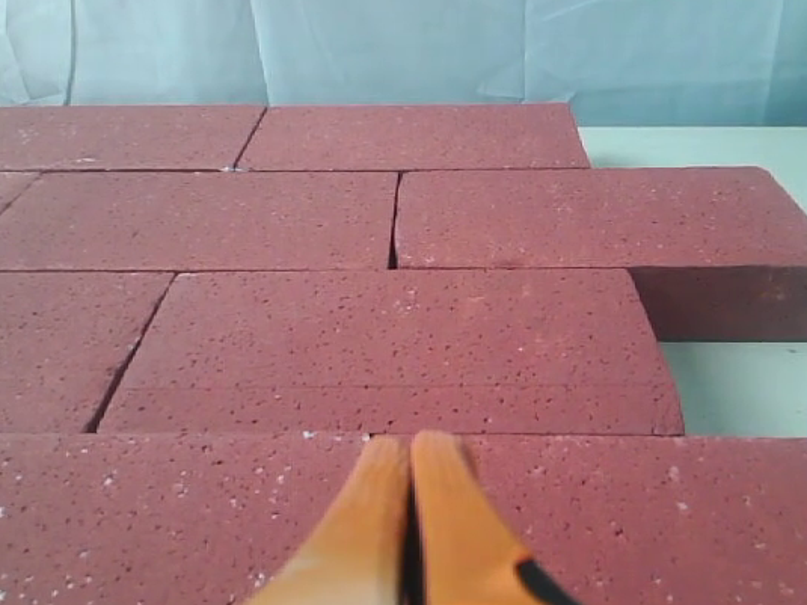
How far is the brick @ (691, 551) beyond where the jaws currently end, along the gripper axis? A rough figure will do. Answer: Still 10 cm.
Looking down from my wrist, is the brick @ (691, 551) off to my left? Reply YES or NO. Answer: NO
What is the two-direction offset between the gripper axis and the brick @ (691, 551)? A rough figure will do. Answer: It's 9 cm right and 10 cm down in the gripper's frame.
